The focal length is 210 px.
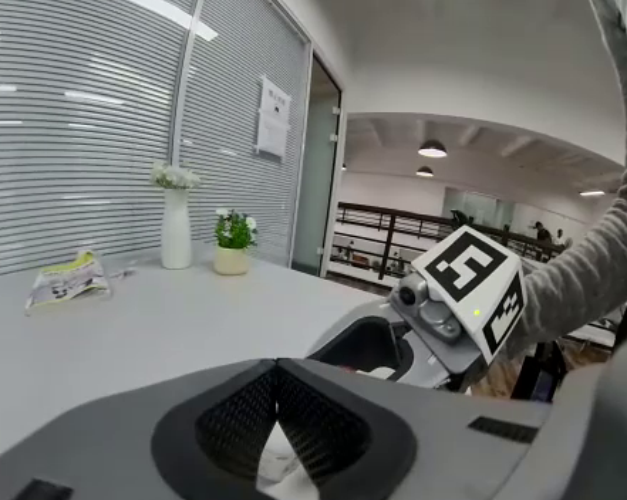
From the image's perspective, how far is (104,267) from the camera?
45.8cm

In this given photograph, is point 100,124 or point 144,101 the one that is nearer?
point 100,124

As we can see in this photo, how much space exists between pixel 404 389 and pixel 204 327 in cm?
36.0

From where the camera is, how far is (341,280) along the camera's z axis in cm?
316.0

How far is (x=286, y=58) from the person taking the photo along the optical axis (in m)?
1.271

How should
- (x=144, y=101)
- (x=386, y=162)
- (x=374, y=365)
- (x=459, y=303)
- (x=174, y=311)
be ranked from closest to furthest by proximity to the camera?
(x=459, y=303)
(x=374, y=365)
(x=174, y=311)
(x=144, y=101)
(x=386, y=162)

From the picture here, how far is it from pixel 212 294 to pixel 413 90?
9.997 ft

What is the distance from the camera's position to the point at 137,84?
510 millimetres

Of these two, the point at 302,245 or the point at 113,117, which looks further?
the point at 302,245

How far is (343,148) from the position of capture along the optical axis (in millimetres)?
2600

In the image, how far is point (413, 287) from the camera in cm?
17.8

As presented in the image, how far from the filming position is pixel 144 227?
702 mm

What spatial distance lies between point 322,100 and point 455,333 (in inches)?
117.48

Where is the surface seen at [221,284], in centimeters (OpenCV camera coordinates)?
(-23.8, 9.2, 51.4)

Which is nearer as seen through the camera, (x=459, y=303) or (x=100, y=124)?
(x=459, y=303)

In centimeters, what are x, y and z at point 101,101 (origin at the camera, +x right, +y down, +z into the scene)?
(-69.7, -52.8, 41.8)

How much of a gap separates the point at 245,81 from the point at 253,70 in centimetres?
12.6

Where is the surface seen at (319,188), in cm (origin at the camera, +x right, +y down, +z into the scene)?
(8.3, -77.5, 263.4)

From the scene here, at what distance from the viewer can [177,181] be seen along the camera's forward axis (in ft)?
1.578

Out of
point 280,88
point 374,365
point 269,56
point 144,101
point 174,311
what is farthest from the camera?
point 280,88

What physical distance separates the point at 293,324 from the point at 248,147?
1141 mm

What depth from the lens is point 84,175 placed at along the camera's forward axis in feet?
1.456

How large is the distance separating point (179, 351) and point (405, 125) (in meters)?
4.477
